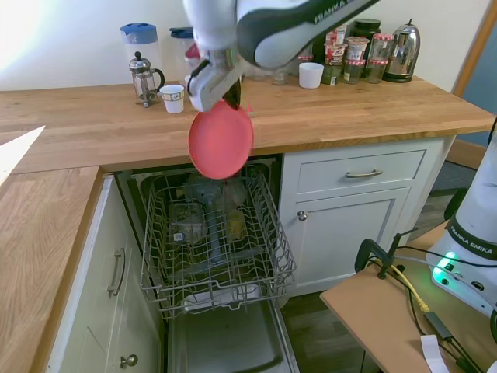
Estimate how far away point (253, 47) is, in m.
0.438
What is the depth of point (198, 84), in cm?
57.5
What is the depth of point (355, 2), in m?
0.410
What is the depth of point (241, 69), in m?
0.649
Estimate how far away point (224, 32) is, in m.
0.512
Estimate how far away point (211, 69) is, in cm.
58.3
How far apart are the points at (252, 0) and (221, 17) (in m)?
0.067
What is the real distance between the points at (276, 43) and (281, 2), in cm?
5.4
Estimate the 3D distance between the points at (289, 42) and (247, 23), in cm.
6.6
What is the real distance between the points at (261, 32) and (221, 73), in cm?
19.9
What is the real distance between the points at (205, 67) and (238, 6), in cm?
13.6
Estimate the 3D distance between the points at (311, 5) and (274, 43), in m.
0.066
